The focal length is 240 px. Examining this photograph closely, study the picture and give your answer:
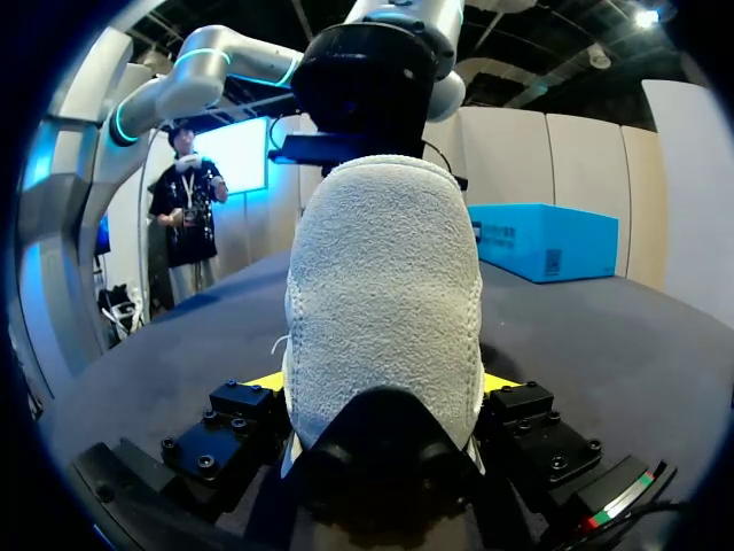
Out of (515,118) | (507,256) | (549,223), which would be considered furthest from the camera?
(515,118)

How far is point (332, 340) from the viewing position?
0.07 m

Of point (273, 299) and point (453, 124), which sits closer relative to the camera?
point (273, 299)

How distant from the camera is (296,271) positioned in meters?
0.07

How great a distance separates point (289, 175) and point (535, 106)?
4.73 metres

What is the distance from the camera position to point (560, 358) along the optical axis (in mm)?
159

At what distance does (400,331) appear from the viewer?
0.07 m

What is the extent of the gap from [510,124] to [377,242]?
7.245 ft

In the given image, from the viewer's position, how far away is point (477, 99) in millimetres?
3540

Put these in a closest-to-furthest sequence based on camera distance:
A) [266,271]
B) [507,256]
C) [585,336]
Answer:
1. [585,336]
2. [507,256]
3. [266,271]

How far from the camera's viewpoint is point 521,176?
1.60 meters

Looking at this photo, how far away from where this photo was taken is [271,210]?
70.02 inches

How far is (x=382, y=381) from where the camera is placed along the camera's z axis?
60mm

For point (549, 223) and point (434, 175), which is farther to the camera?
point (549, 223)

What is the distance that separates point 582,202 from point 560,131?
0.65m

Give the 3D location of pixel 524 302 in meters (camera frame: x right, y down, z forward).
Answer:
(0.194, 0.027, 0.289)

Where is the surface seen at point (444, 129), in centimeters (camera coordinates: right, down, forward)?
(48.8, -121.8, 159.7)

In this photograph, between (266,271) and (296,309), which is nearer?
(296,309)

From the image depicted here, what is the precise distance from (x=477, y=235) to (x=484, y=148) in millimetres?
1538

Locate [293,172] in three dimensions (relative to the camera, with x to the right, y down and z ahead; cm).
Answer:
(-75.0, -91.5, 176.9)

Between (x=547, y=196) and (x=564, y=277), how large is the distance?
5.663 feet

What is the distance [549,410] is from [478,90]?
17.888ft

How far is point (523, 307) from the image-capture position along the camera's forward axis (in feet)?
0.90
